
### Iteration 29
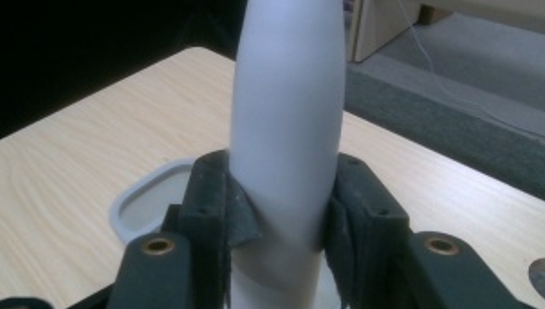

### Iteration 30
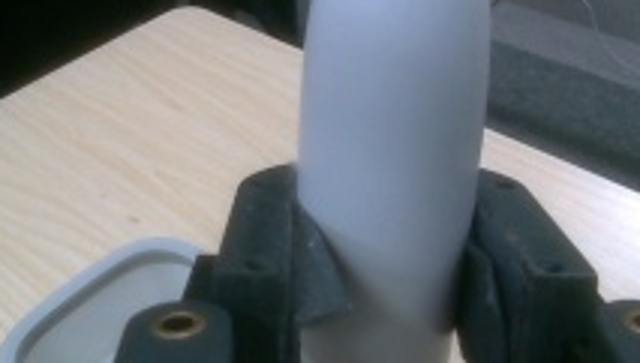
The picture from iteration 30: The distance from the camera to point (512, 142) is 43.7 centimeters.
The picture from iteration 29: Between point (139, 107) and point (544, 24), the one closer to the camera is point (139, 107).
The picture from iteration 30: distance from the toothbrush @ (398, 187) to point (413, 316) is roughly 2.0 centimeters
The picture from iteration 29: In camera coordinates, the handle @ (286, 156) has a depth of 8.1 centimeters.
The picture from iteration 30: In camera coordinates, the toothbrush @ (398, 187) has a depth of 8.3 centimeters.
